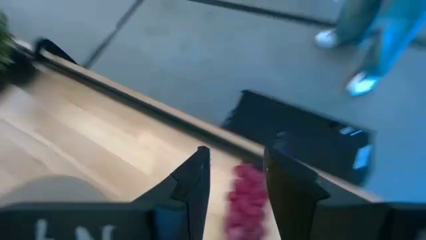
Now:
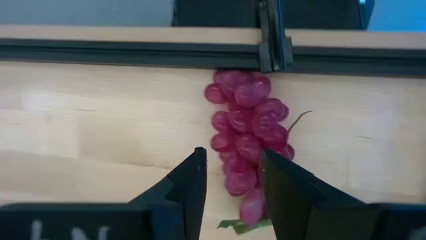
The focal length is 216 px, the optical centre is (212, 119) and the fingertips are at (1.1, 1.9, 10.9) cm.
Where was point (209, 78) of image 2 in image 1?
[238, 163]
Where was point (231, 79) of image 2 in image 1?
[248, 167]
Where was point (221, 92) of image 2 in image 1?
[241, 171]
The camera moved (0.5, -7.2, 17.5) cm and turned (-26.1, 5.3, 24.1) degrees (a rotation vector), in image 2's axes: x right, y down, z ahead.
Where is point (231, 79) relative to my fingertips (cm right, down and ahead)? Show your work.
Same point in image 1: (248, 167)
Lens distortion: small
Corrected for the turn = (248, 167) rotated by (26.1, -5.3, -24.1) degrees = (224, 55)
Parallax in y = 55 − 79 = -24 px
Pixels from centre = 55 − 119 = -64 px
Depth = (focal length × move down − pixels from centre × move ahead) / parallax = (216 × (-7.2) − (-64) × 17.5) / (-24) = (-1555.2 − (-1120)) / (-24) = -435.2 / (-24) = 18.1 cm
Right of the camera = (x − centre x) × depth / focal length = (231 − 212) × 18.1 / 216 = 1.6 cm
Down from the camera = (y − centre y) × depth / focal length = (79 − 119) × 18.1 / 216 = -3.4 cm
From the fingertips = (right, down, depth) − fingertips = (1.6, -3.4, 18.1) − (1.1, 1.9, 10.9) = (0.5, -5.3, 7.2) cm
Is that point where the fingertips would close? no
